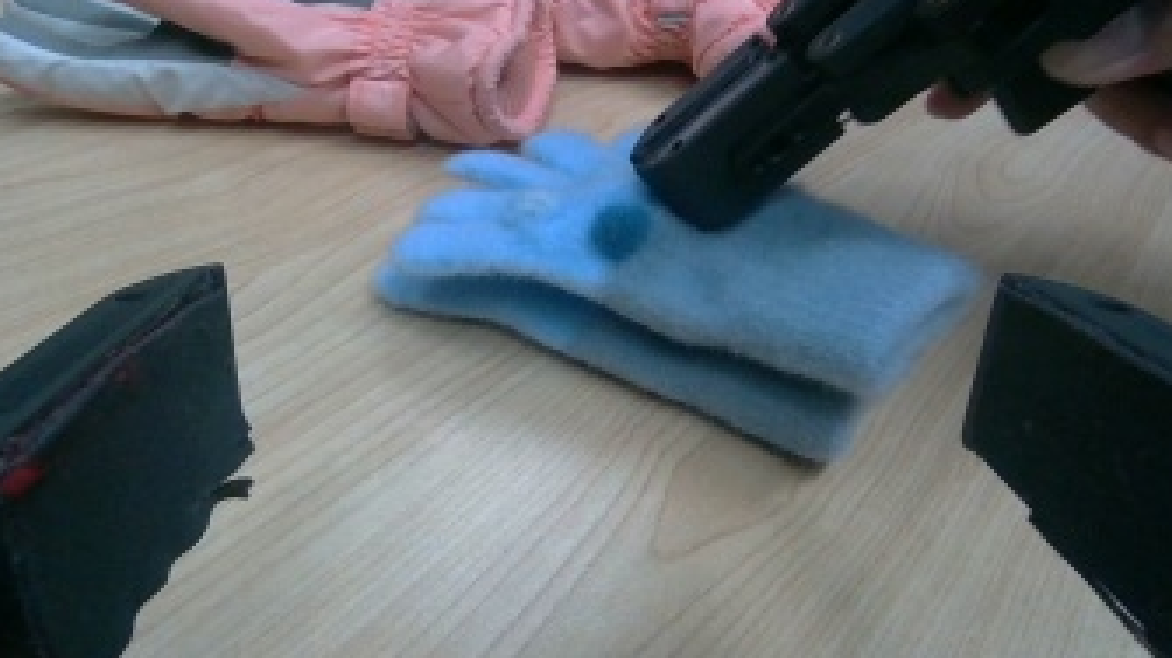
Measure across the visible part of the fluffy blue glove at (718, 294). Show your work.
Real span ≈ 12.3 cm
Endpoints: (446, 193), (908, 365)
Apparent span = √((908 - 446)² + (365 - 193)²) = 493 px
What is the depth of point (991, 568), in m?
0.148
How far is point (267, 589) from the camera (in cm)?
13.6
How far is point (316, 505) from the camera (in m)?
0.151
